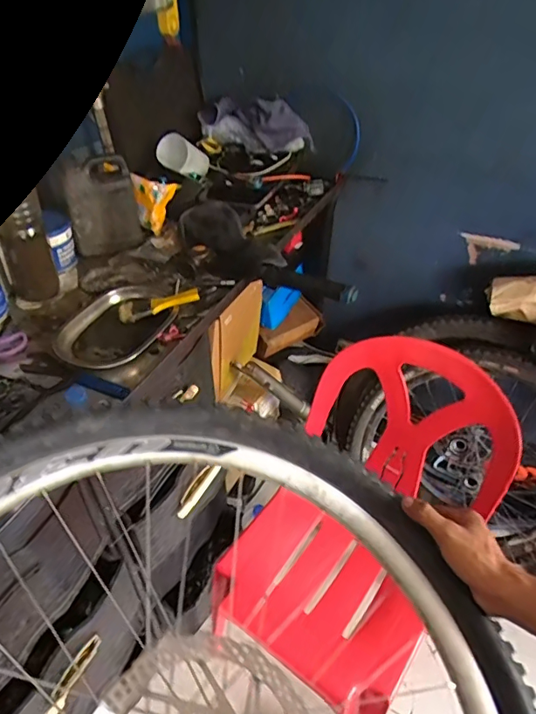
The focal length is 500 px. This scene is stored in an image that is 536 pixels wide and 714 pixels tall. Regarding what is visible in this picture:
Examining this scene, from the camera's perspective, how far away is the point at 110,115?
39.13 inches

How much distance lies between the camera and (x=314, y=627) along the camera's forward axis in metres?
0.91

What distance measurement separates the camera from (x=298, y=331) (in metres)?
1.43

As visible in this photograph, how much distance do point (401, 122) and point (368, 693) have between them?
1067 millimetres

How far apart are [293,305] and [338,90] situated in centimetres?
55.1

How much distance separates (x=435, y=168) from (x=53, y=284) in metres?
0.82

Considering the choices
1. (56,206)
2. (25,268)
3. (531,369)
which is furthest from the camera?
(531,369)

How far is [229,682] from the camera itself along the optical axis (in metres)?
1.12

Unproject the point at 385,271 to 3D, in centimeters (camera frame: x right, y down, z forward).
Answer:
(34.8, -25.5, 147.4)

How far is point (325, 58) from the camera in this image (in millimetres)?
1040

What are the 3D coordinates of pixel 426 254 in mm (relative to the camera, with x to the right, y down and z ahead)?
(426, -276, 1336)

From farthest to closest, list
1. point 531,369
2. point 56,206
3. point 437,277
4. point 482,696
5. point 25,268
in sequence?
point 437,277 → point 531,369 → point 56,206 → point 25,268 → point 482,696

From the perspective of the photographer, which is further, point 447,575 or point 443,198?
point 443,198

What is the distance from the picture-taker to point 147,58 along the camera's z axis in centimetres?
115.5

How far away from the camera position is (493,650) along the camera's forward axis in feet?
1.66

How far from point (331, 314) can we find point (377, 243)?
0.844 feet

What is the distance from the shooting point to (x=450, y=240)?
1.26 m

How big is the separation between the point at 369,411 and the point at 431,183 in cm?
60.5

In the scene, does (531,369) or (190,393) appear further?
(531,369)

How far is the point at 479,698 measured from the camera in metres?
0.49

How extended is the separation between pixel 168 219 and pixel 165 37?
0.43m

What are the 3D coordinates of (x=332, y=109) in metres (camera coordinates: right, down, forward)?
(0.152, -0.588, 1.180)
